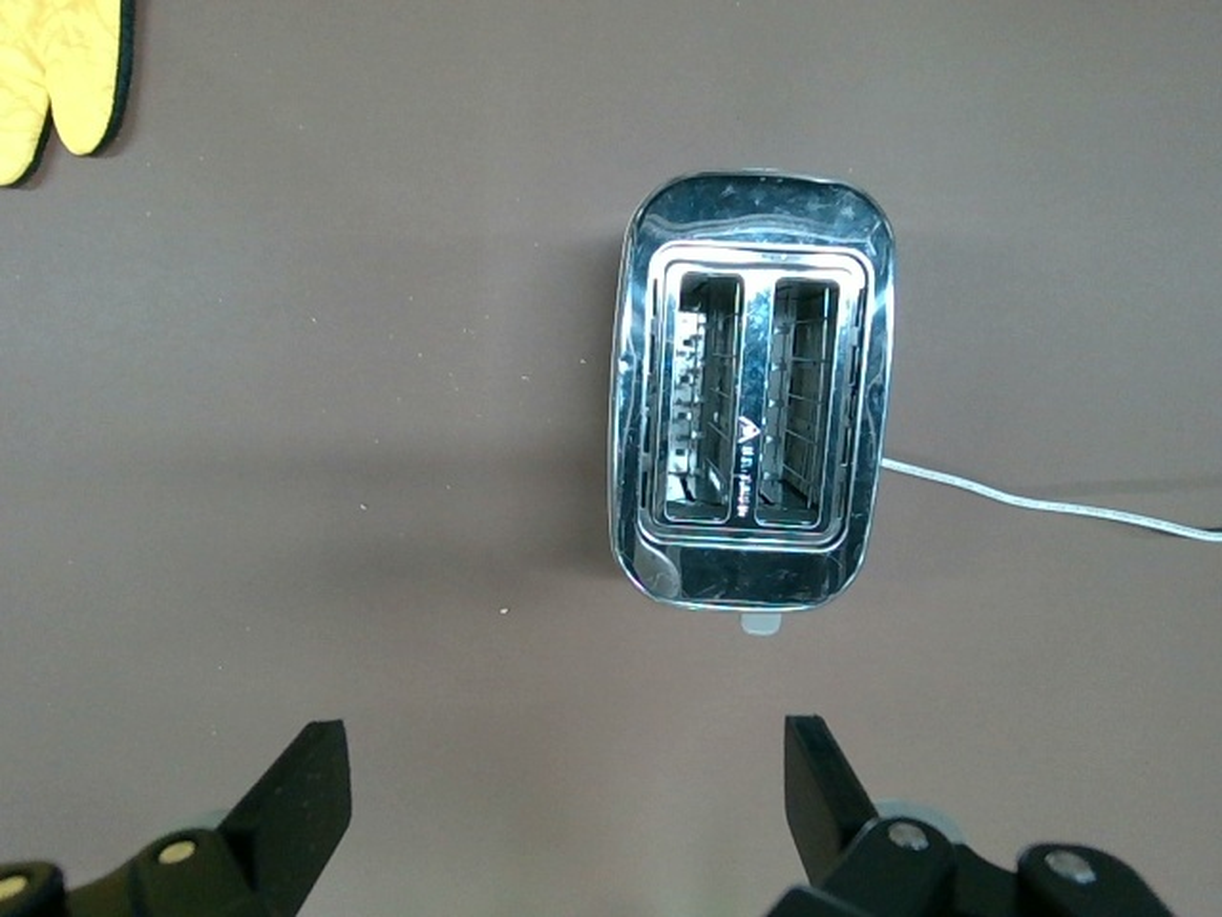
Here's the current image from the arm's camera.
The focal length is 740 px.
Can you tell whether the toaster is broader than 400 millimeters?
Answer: No.
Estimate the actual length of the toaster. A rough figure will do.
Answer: 244 millimeters.
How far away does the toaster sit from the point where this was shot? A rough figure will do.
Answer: 419 millimeters.
